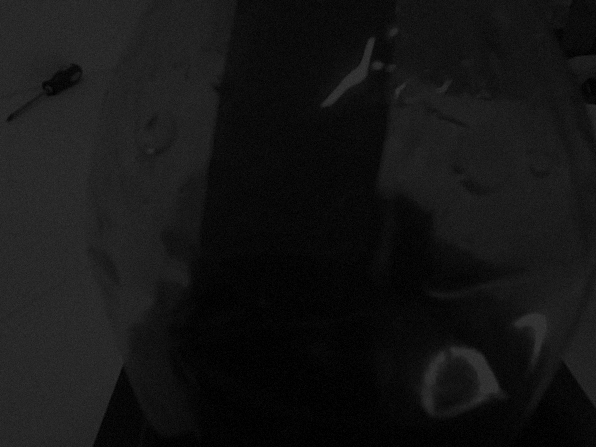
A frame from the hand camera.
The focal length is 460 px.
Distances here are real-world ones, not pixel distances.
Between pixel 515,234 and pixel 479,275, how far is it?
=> The straight-line distance between pixel 479,275 and pixel 515,234 is 34mm.
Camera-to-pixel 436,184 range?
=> Looking through the camera, pixel 436,184 is about 162mm away.
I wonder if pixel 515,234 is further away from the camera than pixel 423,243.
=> Yes.
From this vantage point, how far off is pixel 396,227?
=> The depth of pixel 396,227 is 134mm.
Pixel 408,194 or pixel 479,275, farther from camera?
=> Of pixel 408,194 and pixel 479,275, the one farther from the camera is pixel 408,194.
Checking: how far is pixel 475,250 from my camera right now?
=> Relative to the camera, pixel 475,250 sits at a depth of 141mm.
